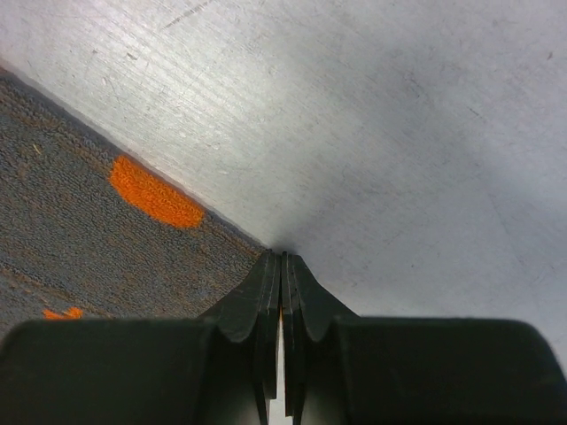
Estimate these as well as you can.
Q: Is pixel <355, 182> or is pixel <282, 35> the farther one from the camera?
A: pixel <355, 182>
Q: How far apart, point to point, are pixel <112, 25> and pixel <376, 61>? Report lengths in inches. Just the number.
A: 3.2
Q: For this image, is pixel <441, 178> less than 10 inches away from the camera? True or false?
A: True.
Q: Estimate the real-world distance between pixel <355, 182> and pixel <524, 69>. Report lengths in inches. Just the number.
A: 2.4
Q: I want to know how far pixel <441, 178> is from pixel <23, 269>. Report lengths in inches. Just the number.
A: 7.3
